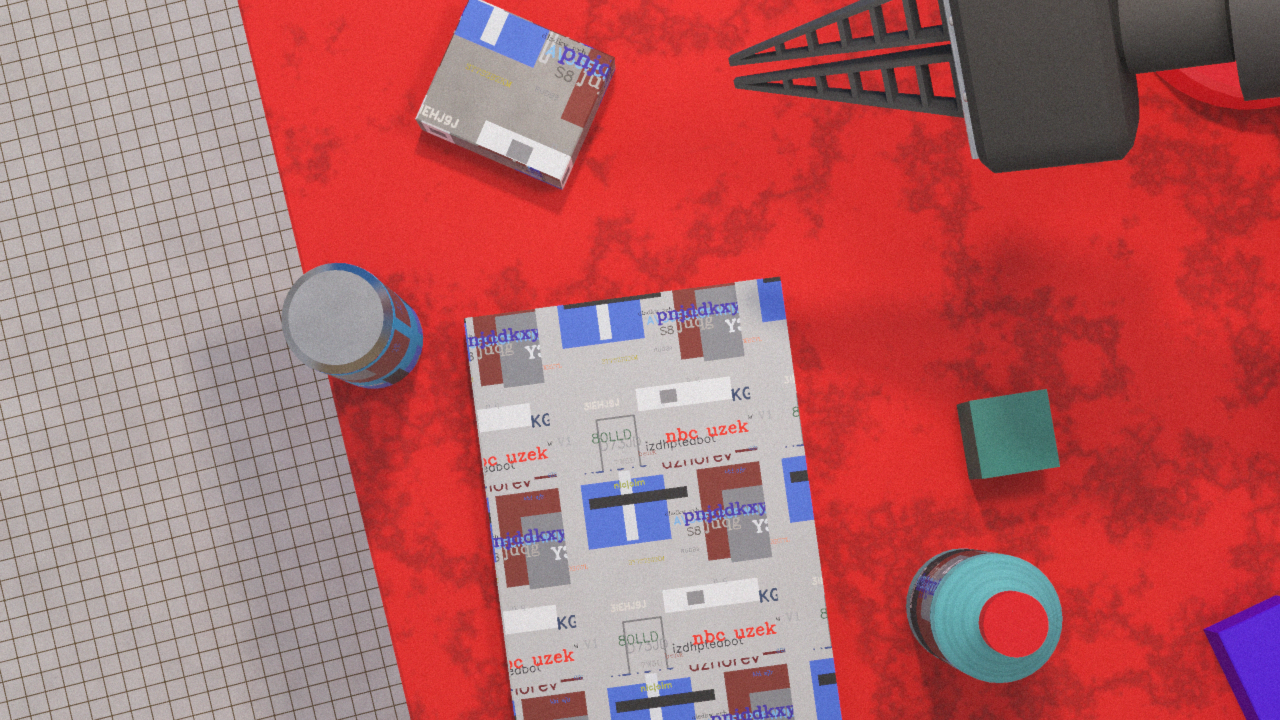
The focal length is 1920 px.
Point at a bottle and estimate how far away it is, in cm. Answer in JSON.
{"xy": [985, 614], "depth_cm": 88.7}
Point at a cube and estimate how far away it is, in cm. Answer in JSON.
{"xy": [1008, 434], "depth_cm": 99.6}
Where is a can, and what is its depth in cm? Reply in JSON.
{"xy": [351, 326], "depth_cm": 90.6}
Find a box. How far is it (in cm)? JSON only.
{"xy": [516, 92], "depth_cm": 101.8}
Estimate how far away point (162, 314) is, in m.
1.690
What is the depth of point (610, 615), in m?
1.008
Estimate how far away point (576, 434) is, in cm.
101.5
